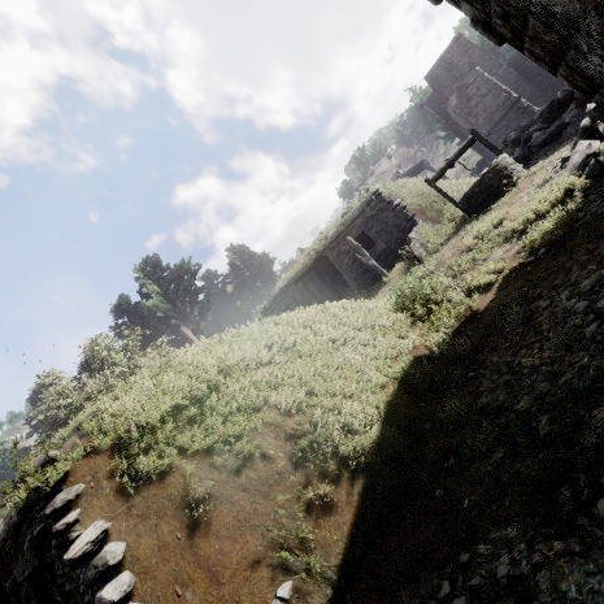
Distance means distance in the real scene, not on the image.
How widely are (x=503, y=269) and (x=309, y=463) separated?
17.3 feet

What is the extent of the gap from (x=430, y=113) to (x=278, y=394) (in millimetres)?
40182

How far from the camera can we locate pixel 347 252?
17823mm

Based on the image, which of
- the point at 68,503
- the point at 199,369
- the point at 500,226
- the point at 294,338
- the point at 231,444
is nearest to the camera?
the point at 68,503

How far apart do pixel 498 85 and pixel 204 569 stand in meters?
31.5

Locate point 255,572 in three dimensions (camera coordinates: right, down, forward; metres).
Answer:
(-0.49, 2.75, 4.37)

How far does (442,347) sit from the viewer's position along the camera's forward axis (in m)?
7.15

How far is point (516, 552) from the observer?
310 centimetres

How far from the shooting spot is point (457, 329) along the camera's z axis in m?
7.46

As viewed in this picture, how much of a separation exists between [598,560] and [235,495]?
11.3 feet

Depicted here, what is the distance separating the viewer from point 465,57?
33.5m

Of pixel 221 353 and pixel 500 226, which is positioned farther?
pixel 500 226

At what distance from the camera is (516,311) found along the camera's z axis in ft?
19.7

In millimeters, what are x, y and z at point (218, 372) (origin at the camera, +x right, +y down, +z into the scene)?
(-1249, 1034, 6191)

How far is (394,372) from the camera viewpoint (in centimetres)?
659

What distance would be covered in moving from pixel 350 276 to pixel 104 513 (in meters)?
14.7

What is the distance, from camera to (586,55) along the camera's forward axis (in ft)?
10.9

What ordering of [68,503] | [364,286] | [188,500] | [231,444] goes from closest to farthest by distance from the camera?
[68,503], [188,500], [231,444], [364,286]

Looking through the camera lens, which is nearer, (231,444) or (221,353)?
(231,444)

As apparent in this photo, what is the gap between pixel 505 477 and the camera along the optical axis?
3.94 metres

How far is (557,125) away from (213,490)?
46.4 feet

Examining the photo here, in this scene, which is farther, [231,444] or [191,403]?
[191,403]

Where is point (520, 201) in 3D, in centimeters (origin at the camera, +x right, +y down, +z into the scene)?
(540, -251, 1049)
